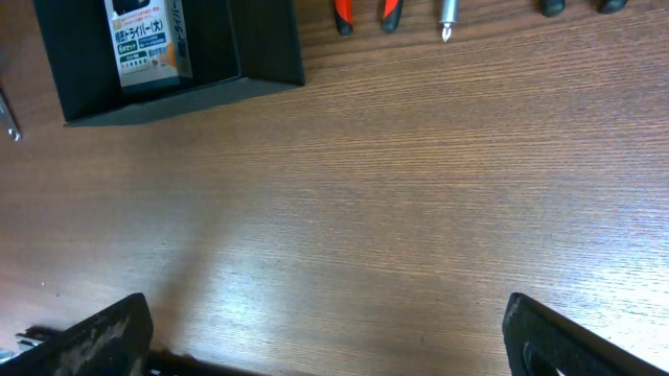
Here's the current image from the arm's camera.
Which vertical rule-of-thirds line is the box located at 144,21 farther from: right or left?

right

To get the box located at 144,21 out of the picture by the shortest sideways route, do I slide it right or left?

left

